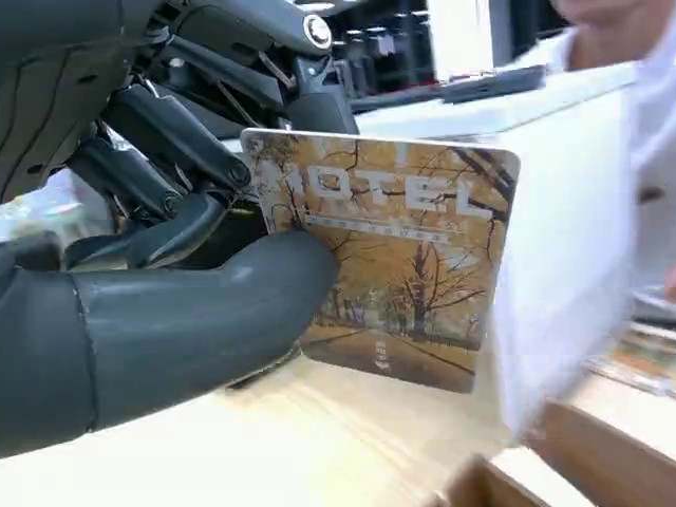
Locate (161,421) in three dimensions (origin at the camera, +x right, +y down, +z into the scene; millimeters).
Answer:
(-191, 182, 479)

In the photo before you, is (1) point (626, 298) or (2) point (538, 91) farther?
(1) point (626, 298)

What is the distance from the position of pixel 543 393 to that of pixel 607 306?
118 millimetres

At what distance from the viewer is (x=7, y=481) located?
1.388 feet

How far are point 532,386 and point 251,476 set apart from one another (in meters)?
0.239

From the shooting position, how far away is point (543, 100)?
32.6 centimetres

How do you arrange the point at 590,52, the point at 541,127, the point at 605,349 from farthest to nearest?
the point at 590,52, the point at 605,349, the point at 541,127

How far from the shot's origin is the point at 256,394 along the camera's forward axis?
1.620ft

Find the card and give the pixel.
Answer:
(394, 259)

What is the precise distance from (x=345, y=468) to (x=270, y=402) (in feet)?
0.427

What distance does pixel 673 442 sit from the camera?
34.2 centimetres

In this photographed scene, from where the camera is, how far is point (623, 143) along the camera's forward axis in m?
0.416

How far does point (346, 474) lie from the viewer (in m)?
0.365

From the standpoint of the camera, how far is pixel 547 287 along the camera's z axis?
0.363 meters

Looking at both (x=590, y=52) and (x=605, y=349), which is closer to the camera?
(x=605, y=349)

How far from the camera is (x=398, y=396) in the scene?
0.447m

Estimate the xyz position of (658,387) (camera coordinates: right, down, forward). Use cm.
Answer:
(25.9, 10.9, 39.2)

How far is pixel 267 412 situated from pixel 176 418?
0.343 ft
